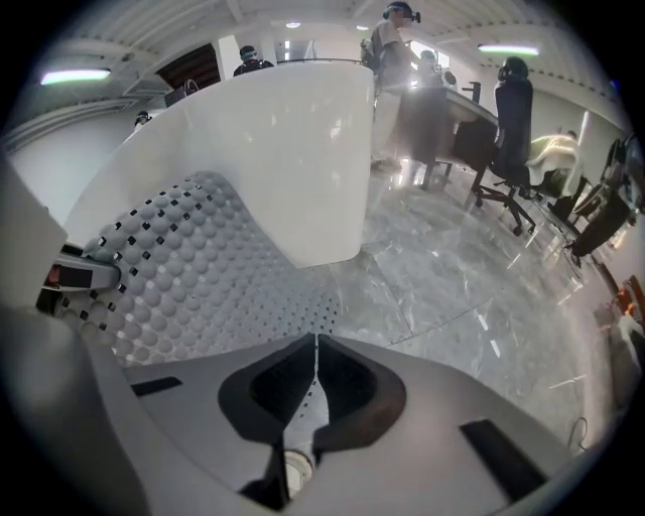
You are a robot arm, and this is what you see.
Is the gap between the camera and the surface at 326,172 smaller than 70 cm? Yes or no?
Yes.
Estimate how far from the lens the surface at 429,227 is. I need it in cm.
The surface at 429,227 sits about 68.4 cm away.
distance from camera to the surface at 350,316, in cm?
It's about 43.3 cm away.
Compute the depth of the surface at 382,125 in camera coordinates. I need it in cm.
Roughly 100.2 cm from the viewpoint.
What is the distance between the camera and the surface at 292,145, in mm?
Somewhere near 283 mm.
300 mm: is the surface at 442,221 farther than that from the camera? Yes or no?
Yes.
